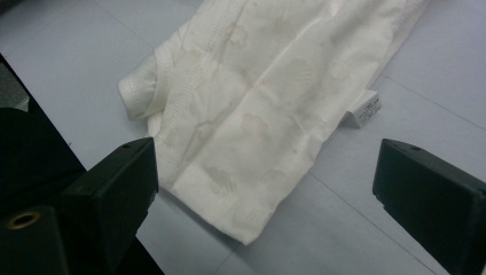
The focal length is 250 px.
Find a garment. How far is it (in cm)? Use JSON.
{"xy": [243, 89], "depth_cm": 16.2}
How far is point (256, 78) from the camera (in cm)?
16.3
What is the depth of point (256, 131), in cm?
15.7
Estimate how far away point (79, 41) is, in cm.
24.3
